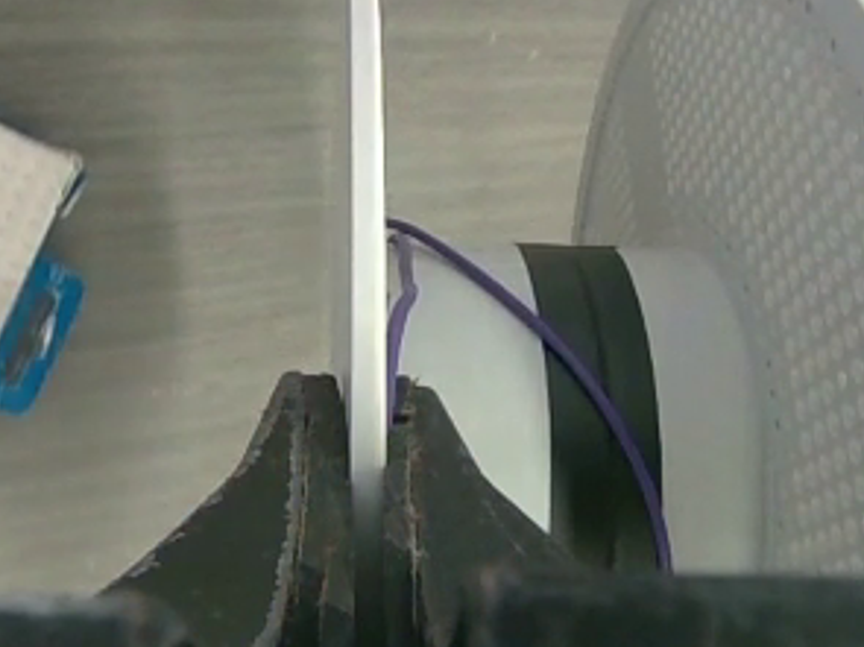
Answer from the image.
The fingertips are 267 mm off the table.
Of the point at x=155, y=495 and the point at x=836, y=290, the point at x=155, y=495 is lower.
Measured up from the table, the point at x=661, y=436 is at 265 mm.
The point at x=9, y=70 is 0 mm above the table.
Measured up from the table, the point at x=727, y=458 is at 271 mm.
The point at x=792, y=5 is 280 mm above the table.
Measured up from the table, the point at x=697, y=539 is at 270 mm.
